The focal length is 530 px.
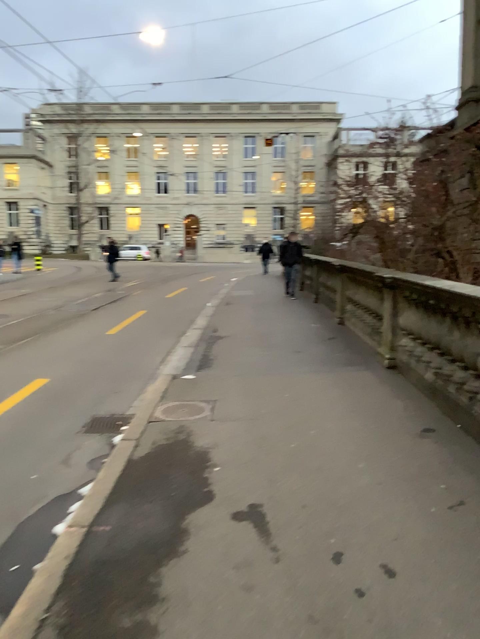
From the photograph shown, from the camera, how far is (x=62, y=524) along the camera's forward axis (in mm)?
2951

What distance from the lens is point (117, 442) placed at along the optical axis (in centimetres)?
408

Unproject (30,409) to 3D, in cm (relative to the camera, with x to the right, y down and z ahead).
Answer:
(-194, 90, 492)

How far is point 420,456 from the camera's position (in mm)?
3580

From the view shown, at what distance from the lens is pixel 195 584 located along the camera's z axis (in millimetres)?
2334

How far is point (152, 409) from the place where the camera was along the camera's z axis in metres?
4.78

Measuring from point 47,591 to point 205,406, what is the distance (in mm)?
2519

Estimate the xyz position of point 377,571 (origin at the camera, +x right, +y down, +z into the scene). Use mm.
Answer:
(622, 1165, 2375)

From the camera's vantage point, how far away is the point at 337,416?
4.41 meters

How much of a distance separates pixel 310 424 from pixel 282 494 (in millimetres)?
1185

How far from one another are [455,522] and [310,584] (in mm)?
937

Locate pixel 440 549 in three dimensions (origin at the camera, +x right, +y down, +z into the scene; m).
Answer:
(0.96, 1.13, 2.53)

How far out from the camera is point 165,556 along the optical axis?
2541 mm

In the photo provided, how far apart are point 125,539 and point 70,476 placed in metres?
1.06

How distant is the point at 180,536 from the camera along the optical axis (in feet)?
8.89

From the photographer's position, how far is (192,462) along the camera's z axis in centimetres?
362
